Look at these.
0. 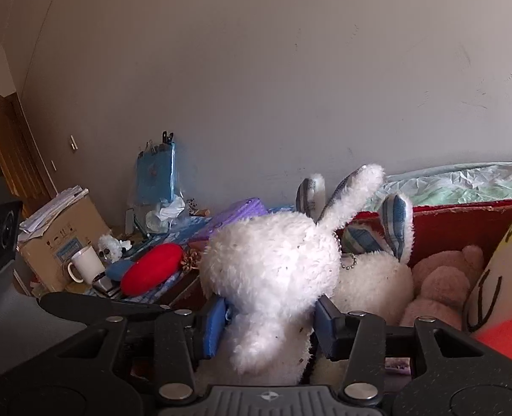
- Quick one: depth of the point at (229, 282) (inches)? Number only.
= 5.0
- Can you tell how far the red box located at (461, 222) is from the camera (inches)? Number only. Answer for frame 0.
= 7.7
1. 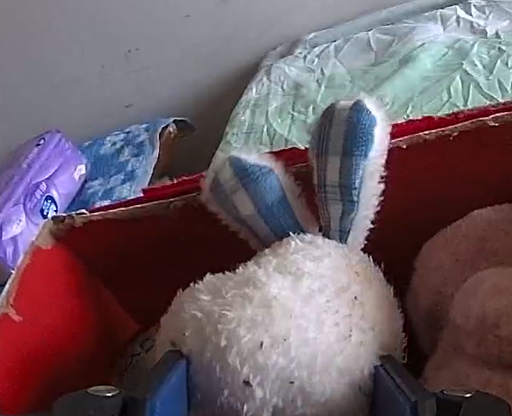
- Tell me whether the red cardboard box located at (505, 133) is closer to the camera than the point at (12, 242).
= Yes.
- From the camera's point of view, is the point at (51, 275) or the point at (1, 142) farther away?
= point at (1, 142)
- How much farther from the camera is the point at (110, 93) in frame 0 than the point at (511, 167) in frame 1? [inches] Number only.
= 36.2
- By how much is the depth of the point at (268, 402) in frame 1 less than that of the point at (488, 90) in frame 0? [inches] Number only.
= 11.9
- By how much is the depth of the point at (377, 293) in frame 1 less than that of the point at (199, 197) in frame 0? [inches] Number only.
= 35.8
